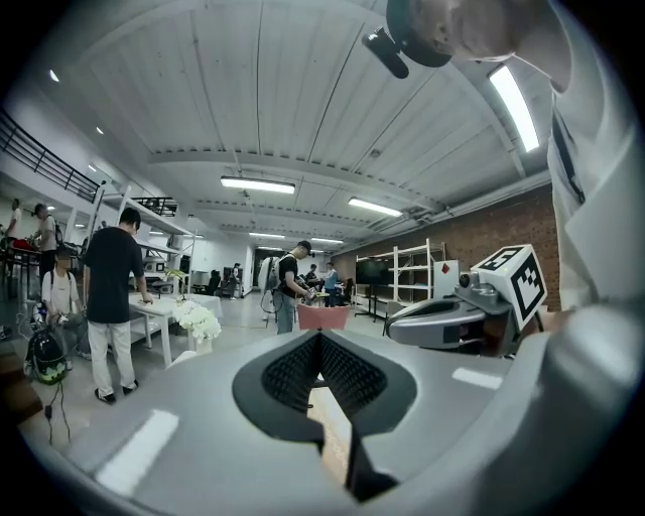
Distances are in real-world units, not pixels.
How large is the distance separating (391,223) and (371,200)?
112.0 centimetres

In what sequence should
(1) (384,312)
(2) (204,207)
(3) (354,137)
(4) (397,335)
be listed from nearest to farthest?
(4) (397,335) < (3) (354,137) < (2) (204,207) < (1) (384,312)

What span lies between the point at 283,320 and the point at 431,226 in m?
4.04

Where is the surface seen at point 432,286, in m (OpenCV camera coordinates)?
(2.385, 0.668, 2.707)

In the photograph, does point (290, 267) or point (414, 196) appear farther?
point (414, 196)

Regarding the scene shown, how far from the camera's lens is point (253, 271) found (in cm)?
560.8

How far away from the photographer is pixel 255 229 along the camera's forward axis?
210.65 inches

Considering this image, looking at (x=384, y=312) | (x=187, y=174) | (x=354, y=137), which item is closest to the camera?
(x=354, y=137)

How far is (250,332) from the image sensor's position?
281.4cm

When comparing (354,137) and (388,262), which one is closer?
(354,137)

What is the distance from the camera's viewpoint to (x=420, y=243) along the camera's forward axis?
366.2 centimetres

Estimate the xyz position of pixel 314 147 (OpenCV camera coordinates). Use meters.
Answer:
(-0.052, -1.546, 1.925)

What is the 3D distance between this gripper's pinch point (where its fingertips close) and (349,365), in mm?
39

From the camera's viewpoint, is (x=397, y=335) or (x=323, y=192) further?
(x=323, y=192)

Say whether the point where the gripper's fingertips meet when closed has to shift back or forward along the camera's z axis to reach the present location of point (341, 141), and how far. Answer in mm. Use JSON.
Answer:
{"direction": "forward", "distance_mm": 1680}

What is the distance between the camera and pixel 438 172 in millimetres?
2043

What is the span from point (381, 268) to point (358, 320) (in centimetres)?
165.2

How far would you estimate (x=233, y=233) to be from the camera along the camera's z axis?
5.26 metres

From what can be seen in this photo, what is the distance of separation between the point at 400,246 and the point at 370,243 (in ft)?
4.08

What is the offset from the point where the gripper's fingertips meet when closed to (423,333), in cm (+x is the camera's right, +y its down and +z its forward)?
(9.3, 2.2, 1.0)

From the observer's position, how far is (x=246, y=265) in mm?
5517

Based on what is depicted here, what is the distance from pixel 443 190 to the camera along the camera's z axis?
98.89 inches

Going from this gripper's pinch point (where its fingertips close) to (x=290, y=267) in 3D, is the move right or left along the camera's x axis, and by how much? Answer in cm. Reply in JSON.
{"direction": "left", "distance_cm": 35.5}

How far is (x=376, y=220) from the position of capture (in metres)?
4.46

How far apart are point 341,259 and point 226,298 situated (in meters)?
4.94

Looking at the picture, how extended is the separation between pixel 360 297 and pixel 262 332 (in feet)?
11.51

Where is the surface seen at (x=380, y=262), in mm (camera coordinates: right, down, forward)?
(1844, 231, 4341)
